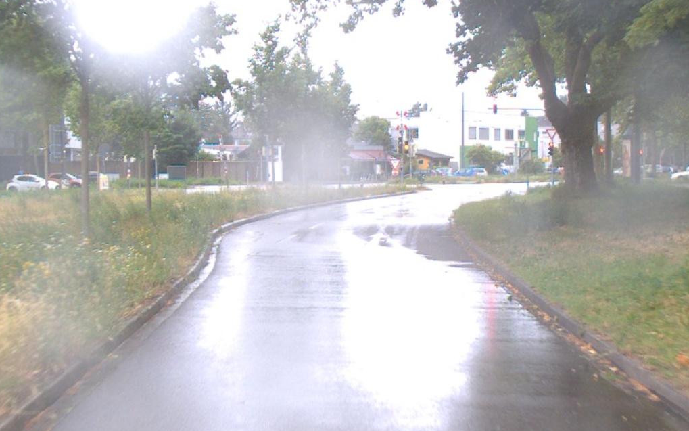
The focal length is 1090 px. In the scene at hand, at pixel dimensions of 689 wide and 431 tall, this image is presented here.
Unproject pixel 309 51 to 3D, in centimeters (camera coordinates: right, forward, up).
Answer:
(-160, 4944, 713)

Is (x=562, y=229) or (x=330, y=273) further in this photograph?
(x=562, y=229)

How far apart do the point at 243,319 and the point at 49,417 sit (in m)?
4.55

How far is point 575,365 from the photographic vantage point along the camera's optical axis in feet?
29.6

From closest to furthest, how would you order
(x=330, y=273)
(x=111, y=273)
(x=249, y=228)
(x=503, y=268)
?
(x=111, y=273)
(x=330, y=273)
(x=503, y=268)
(x=249, y=228)

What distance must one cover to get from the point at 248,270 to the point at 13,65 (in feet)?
16.2

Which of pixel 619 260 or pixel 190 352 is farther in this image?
pixel 619 260

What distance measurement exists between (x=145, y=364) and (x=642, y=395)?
12.2ft

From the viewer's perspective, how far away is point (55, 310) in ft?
25.9

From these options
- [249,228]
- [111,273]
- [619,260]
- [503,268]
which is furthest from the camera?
[249,228]

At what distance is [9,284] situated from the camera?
33.1 ft

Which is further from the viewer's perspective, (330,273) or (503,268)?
(503,268)

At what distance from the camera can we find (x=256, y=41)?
42305 millimetres

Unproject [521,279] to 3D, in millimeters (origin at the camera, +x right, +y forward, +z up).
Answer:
(2436, 15166, -834)

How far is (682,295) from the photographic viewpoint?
11.1 meters

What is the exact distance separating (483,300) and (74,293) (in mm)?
5398

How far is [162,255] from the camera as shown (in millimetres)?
15421

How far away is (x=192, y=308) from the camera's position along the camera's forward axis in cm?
1206

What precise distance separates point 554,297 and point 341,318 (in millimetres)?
2698

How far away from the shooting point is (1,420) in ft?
20.3

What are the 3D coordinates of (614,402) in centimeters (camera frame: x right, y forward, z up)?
(183, 751, -120)

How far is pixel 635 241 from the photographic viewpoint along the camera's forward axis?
1775 centimetres

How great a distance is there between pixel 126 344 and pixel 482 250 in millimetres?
12575
